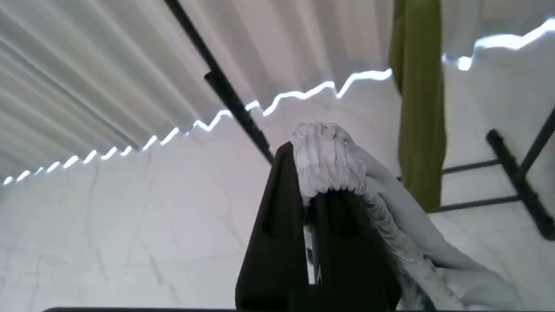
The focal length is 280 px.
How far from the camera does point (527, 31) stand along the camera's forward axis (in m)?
1.173

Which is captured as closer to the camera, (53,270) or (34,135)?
(53,270)

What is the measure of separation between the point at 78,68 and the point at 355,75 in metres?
1.369

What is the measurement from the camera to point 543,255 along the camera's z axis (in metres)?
0.789

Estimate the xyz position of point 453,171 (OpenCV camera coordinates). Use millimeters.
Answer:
(649, 47, 1005)

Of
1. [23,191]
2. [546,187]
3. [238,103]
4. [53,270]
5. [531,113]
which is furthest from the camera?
[23,191]

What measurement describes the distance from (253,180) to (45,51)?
1.124m

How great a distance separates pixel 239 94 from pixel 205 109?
0.767 feet

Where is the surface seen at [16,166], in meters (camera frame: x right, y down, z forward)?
(-1.928, 0.064, 2.073)

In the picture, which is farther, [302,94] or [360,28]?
[302,94]

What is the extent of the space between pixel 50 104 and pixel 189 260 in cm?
118.5

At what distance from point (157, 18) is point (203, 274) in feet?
3.613

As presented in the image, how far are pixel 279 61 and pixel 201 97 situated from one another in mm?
488

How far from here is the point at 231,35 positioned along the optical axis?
48.68 inches

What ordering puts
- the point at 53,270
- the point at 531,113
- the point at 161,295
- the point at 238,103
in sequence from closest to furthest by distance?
the point at 238,103 < the point at 531,113 < the point at 161,295 < the point at 53,270

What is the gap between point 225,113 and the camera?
1.659 m

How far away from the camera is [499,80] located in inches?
44.64

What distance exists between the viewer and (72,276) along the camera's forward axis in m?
1.432

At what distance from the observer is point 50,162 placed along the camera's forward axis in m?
2.036

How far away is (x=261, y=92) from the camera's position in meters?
1.490

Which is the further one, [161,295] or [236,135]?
[236,135]

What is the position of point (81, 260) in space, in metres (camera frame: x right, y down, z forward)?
(-1.024, 0.542, 1.471)

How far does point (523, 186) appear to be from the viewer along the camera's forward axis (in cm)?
87.9
